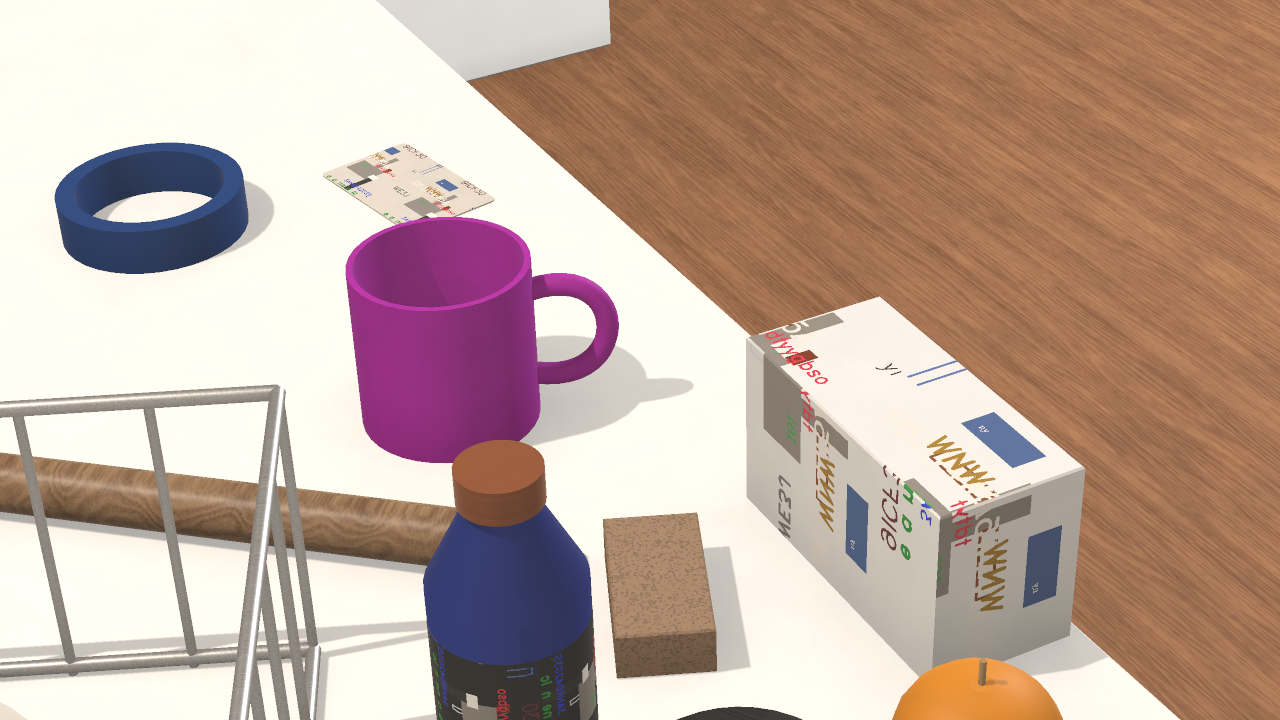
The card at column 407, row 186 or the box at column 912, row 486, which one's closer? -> box
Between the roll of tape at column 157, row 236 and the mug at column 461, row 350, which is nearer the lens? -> mug
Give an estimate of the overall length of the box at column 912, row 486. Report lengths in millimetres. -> 168
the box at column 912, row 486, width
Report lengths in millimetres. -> 104
